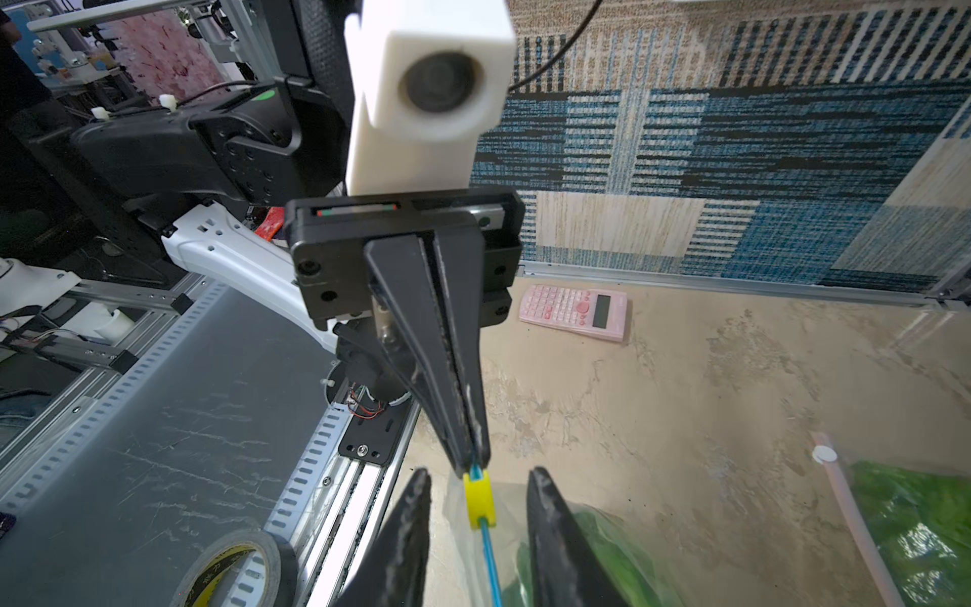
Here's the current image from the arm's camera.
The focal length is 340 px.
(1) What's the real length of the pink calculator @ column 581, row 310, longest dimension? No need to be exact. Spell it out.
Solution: sixteen centimetres
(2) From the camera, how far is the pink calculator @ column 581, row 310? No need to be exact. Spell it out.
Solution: fifty-two centimetres
